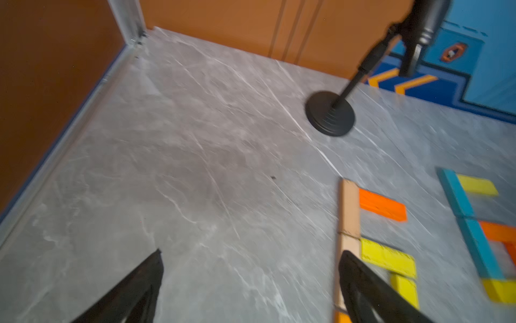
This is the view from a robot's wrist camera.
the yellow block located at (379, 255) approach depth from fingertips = 12 cm
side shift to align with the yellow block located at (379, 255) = Right: 19 cm
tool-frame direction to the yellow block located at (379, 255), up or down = Down
